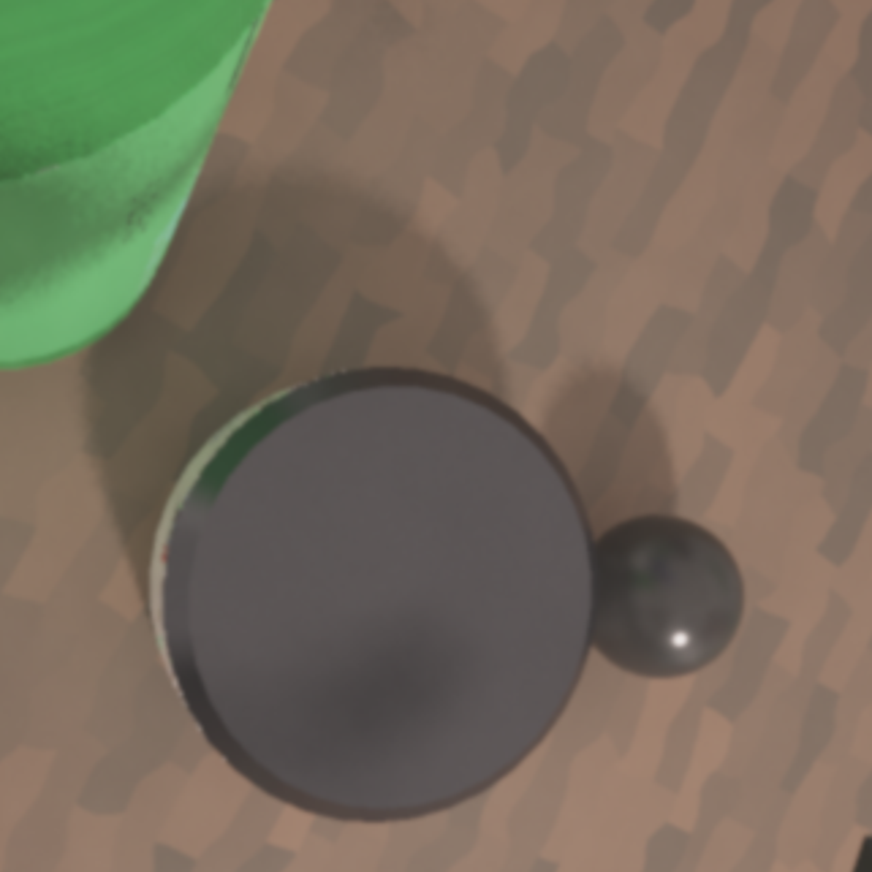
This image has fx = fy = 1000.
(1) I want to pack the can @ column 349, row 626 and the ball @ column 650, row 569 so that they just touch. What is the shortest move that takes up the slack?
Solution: 0.4 cm
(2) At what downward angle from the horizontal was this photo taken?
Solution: 69 degrees
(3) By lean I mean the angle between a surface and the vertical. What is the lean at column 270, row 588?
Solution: 90 degrees
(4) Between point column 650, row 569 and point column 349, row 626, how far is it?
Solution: 6.5 cm
